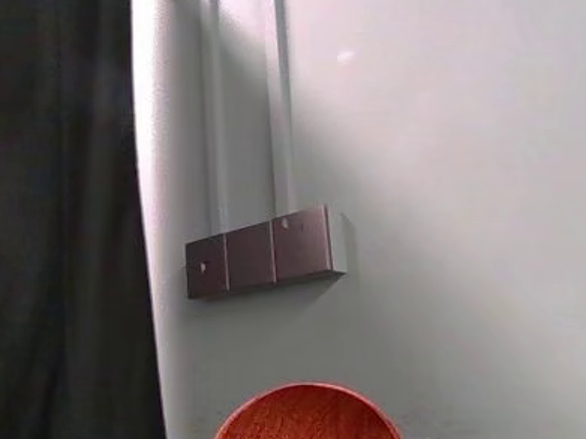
Does point column 502, row 271 or point column 44, row 361 sit farther from the camera?
=> Point column 44, row 361.
Where along the depth axis is point column 307, row 78, counting from the camera? Roughly is fine.
=> Around 853 mm.
Could you tell me how far apart point column 585, row 336 and point column 44, row 361 really are? Roughly is fine.
=> Around 693 mm.
How far does point column 147, row 99 lie from the point of view of this shot? Roughly is fine.
=> Around 1024 mm.
